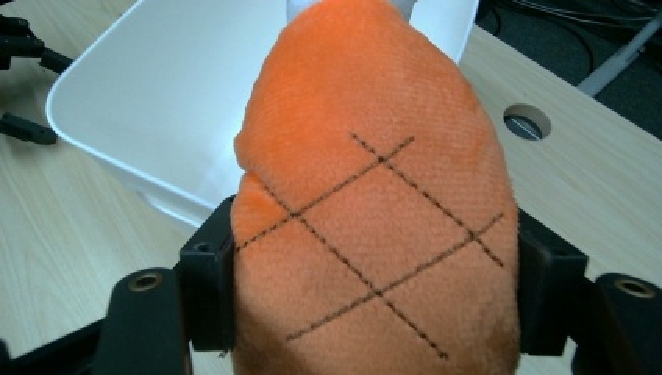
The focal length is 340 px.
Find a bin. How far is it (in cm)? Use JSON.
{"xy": [167, 94], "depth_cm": 24.9}
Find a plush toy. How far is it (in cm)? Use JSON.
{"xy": [375, 203], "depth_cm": 6.7}
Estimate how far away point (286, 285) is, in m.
0.067
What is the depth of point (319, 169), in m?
0.069
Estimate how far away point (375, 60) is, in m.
0.071
